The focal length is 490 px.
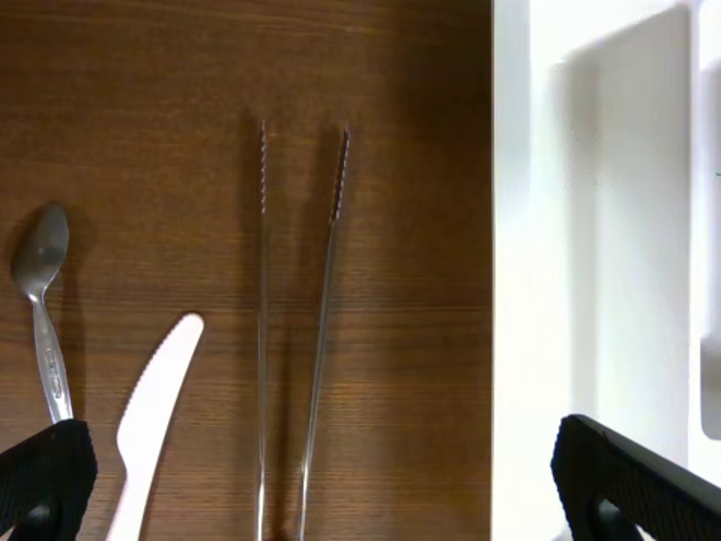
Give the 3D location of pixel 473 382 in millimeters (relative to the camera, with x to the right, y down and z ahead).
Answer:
(58, 58, 257)

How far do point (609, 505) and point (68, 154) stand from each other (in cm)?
25.2

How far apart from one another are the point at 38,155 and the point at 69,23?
0.220 feet

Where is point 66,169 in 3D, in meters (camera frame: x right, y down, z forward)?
(-0.143, -0.049, 0.227)

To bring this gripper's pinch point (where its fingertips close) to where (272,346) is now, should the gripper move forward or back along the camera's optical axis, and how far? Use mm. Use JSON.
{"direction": "forward", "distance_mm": 146}

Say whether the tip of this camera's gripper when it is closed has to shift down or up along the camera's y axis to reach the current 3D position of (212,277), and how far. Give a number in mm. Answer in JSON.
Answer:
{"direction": "up", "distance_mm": 31}

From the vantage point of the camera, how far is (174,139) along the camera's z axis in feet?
0.772

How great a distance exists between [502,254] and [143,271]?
0.167 metres

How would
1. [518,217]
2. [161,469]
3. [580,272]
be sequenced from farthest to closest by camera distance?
[580,272] > [161,469] > [518,217]

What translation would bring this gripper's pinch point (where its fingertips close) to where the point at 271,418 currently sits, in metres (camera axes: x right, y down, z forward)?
(-0.037, 0.040, 0.146)

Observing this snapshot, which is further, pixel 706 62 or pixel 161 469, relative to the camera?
pixel 706 62

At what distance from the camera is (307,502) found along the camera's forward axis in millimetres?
243

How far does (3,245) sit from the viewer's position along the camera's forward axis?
8.73 inches

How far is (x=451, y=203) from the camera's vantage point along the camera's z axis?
257 millimetres

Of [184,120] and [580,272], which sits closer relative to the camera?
[184,120]

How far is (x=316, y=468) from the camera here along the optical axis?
0.800 feet

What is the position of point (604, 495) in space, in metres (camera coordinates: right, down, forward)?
(0.040, 0.037, 0.082)

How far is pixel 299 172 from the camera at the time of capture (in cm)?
24.5

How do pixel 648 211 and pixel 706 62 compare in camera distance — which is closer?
pixel 648 211

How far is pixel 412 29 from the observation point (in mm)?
255

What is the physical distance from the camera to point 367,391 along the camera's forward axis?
0.249 m

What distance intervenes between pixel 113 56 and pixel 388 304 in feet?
0.604

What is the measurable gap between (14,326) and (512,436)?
0.233 meters

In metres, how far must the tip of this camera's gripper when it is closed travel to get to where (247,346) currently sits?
0.153

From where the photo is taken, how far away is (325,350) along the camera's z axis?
245 mm

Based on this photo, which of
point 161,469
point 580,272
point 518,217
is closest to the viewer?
point 518,217

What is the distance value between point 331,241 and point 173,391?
10.7 centimetres
